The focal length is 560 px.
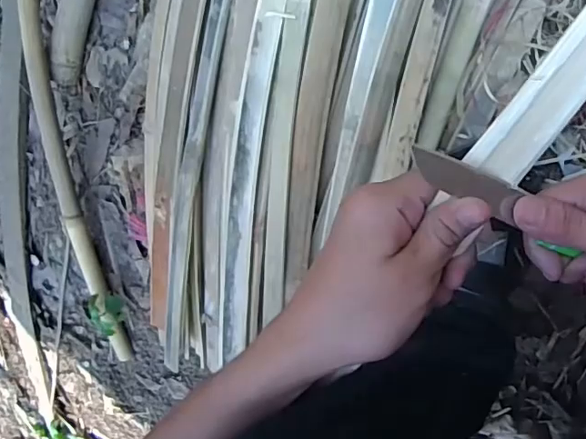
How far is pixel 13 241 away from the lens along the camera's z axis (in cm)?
92.9

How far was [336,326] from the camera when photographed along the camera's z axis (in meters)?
0.260

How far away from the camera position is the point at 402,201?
26.7 centimetres

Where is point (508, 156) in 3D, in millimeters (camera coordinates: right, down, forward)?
(106, -31, 260)

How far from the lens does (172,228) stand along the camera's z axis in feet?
2.080

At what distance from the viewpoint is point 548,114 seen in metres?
0.247

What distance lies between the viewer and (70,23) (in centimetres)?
68.6

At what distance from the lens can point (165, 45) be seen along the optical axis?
589 millimetres

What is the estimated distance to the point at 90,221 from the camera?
0.813m

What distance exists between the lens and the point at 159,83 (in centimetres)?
61.0
